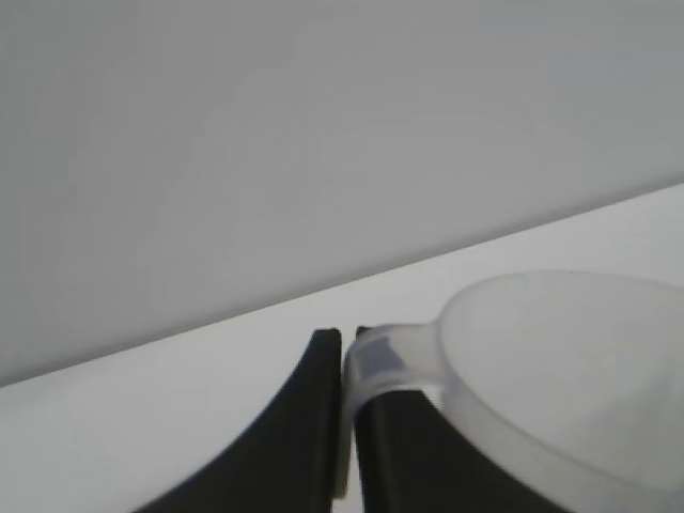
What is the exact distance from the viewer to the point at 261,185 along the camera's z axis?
0.38 m

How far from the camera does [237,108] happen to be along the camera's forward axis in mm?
339

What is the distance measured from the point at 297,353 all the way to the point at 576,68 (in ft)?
0.99

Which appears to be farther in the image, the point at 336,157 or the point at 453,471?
the point at 336,157

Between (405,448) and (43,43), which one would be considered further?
(43,43)

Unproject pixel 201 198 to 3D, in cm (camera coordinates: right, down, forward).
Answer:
(-9.7, -2.9, 36.3)

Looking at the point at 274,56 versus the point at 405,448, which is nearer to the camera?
the point at 405,448

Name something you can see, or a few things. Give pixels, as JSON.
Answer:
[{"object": "rice scoop", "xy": [565, 375]}]

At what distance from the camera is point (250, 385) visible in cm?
36.2

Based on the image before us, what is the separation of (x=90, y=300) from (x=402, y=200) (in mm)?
235

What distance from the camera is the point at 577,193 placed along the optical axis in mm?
505

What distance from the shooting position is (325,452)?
0.244 feet

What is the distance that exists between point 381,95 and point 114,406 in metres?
0.27

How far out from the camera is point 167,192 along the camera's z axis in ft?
1.15

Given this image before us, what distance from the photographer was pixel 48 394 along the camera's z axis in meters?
0.37

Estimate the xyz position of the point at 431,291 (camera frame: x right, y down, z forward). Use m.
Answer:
(0.064, 0.038, 0.429)

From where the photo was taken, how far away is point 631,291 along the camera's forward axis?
1.328 feet

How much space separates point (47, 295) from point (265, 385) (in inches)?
5.91
